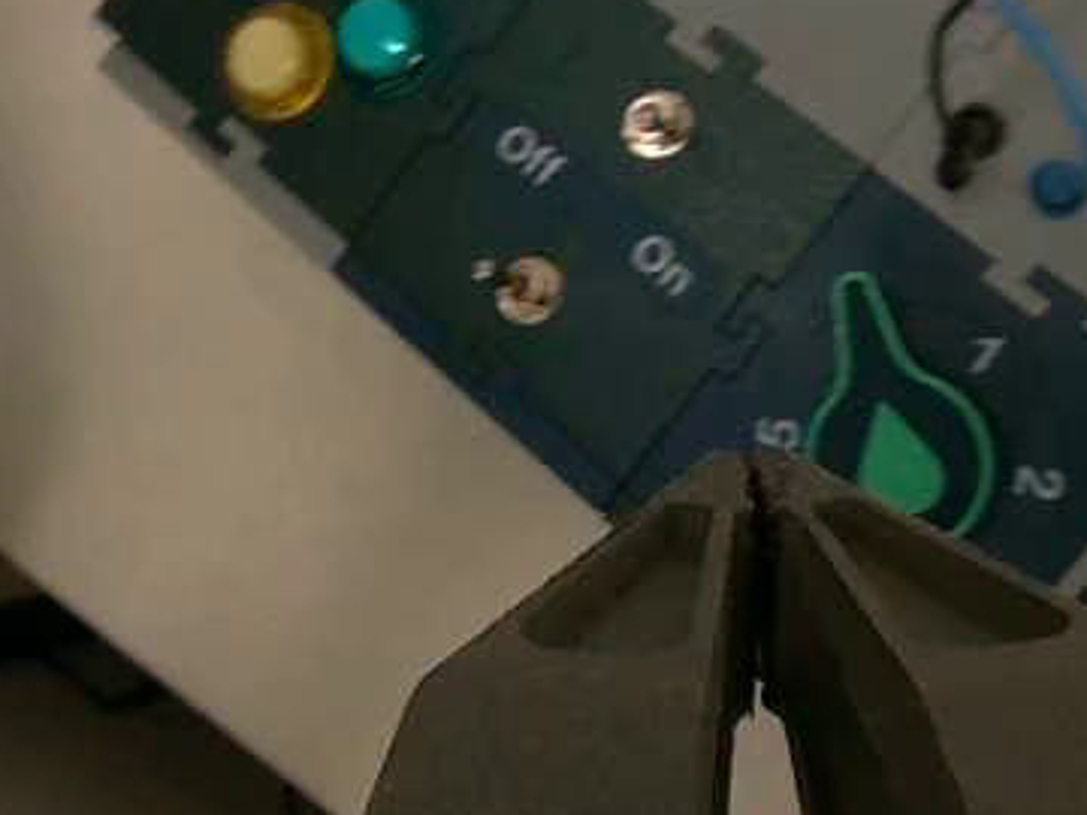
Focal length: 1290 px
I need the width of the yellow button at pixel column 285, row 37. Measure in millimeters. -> roughly 30mm
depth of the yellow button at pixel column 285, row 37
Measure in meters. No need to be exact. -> I'd say 0.35m.
